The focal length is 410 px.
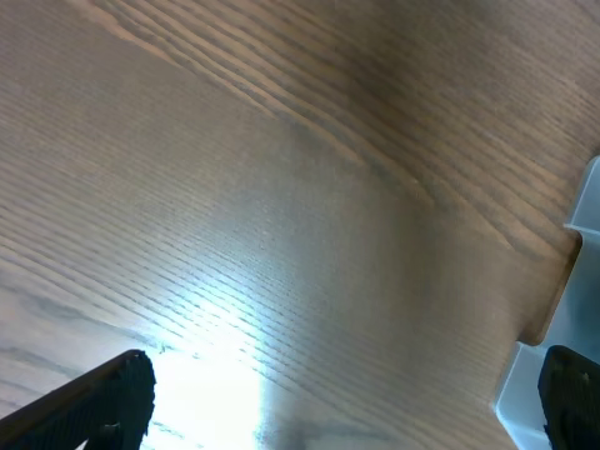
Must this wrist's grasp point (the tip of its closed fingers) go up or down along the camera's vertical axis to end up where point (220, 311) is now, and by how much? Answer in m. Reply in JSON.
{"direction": "down", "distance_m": 0.032}

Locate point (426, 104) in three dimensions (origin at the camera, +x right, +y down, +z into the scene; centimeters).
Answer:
(9.8, -9.3, 30.4)

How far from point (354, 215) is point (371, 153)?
1.94 inches

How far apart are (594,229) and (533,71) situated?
13.6 centimetres

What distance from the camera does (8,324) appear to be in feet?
1.013

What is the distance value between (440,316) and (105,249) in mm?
260

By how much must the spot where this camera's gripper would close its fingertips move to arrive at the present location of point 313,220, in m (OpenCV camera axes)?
(0.003, -0.037, 0.214)

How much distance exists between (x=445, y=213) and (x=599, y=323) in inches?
5.29

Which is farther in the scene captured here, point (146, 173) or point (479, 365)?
point (479, 365)

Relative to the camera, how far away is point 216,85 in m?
0.299

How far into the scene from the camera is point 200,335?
31.3 centimetres

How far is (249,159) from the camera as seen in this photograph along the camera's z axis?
304mm

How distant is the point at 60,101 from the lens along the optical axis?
11.68 inches

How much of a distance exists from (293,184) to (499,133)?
0.168 meters

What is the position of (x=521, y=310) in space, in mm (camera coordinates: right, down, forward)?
(184, 71, 320)

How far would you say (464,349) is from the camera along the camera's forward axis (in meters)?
0.321

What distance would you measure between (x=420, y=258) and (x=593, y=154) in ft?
0.553

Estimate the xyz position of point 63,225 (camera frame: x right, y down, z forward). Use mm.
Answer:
(-168, 0, 304)

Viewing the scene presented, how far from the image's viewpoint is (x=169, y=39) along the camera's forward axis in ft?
0.969

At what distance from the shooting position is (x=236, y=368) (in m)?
0.316

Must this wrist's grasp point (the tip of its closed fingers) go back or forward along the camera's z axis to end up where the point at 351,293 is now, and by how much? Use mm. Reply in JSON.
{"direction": "forward", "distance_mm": 219}

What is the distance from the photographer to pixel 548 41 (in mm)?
303

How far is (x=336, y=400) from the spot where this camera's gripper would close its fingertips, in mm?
251
